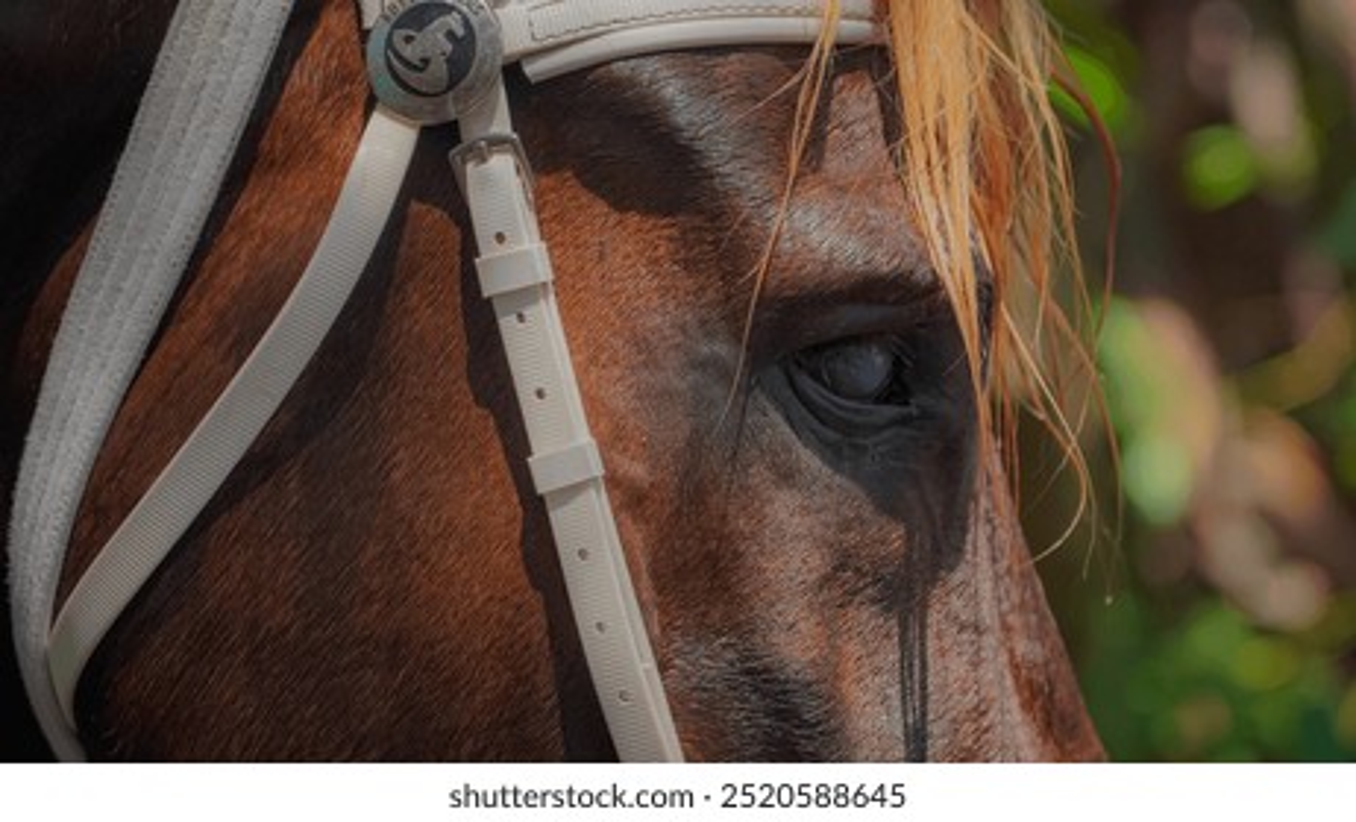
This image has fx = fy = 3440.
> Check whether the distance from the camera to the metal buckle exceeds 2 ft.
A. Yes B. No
A. Yes
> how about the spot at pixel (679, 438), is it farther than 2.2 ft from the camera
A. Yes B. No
A. Yes
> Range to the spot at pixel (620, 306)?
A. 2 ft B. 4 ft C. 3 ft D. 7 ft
B. 4 ft
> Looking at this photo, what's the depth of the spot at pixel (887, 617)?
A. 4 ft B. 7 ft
A. 4 ft
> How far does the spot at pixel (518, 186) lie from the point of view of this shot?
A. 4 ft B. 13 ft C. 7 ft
A. 4 ft
